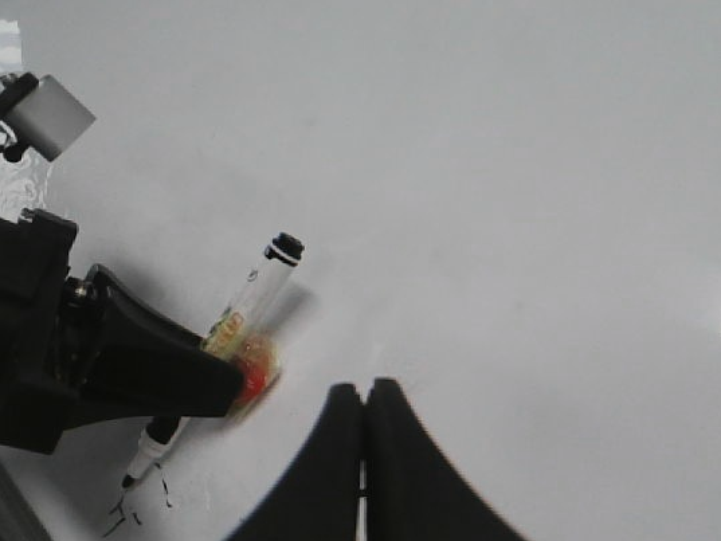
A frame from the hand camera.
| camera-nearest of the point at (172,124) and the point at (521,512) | the point at (521,512) |
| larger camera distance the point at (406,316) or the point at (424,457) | the point at (406,316) |
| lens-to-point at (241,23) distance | 0.43 m |
